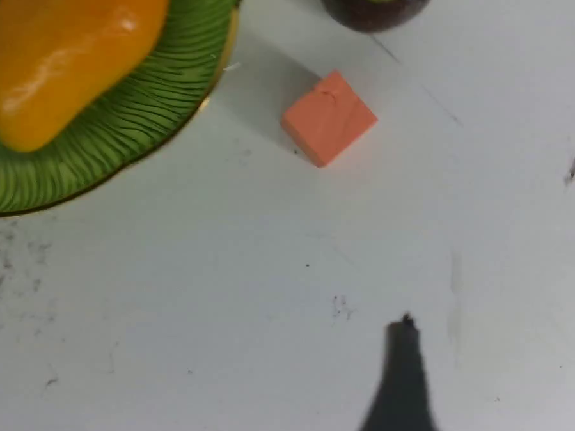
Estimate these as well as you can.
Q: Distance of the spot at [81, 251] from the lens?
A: Roughly 32.1 cm from the viewpoint.
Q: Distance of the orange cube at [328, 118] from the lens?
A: Roughly 29.1 cm from the viewpoint.
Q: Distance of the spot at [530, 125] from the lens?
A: Roughly 33.0 cm from the viewpoint.
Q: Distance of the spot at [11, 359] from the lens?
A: Roughly 32.0 cm from the viewpoint.
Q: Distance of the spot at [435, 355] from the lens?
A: Roughly 32.6 cm from the viewpoint.
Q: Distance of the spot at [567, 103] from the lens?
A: Roughly 33.0 cm from the viewpoint.
